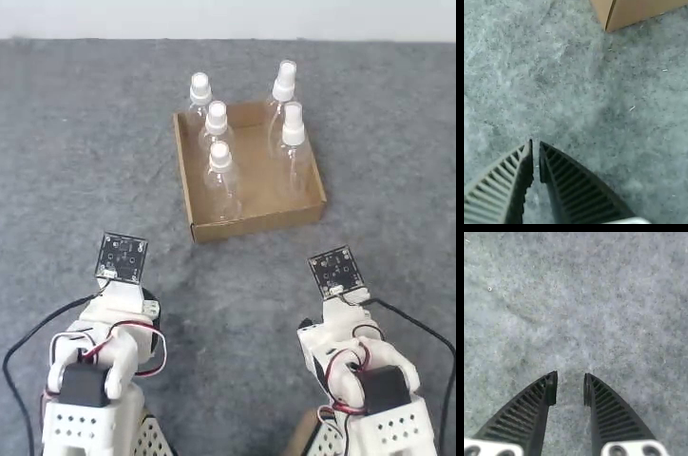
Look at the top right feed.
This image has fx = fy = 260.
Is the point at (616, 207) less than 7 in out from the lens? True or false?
True.
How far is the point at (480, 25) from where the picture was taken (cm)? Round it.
It's 20 cm away.
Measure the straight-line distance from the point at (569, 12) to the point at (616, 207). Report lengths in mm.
Just about 154 mm.
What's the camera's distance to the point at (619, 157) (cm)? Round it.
Roughly 18 cm.
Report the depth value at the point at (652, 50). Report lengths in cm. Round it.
It's 19 cm away.
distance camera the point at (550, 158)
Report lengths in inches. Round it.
Roughly 5 in from the viewpoint.
